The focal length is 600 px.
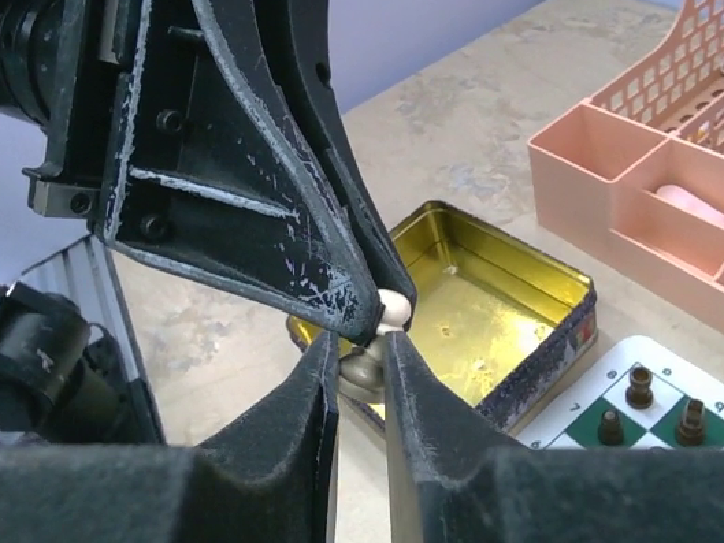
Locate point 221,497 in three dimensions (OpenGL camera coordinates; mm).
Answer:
(-10, -16, -42)

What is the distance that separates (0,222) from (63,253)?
0.253 ft

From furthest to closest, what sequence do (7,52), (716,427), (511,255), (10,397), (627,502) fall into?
(511,255), (10,397), (716,427), (7,52), (627,502)

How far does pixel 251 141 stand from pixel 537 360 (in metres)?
0.280

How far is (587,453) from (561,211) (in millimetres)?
474

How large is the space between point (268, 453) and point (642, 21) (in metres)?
0.772

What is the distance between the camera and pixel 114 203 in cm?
16.2

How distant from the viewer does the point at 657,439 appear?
367 mm

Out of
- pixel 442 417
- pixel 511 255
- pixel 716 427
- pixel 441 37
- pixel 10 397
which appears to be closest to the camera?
pixel 442 417

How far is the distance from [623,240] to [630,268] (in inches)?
1.09

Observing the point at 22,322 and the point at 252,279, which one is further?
the point at 22,322

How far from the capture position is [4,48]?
0.197m

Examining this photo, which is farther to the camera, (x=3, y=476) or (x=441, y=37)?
(x=441, y=37)

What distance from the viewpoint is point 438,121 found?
2.218 feet

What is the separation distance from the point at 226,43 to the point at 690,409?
32.8 cm

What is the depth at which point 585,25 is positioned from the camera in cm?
72.2

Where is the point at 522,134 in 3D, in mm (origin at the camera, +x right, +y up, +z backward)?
(166, 141, -616)

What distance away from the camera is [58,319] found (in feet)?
1.399

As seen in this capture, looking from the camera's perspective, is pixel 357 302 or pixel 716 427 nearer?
pixel 357 302

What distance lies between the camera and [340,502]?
40.6cm

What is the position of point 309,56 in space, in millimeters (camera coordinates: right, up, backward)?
(-15, 63, -176)

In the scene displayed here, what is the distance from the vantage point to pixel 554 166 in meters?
0.451

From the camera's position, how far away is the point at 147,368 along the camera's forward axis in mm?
550
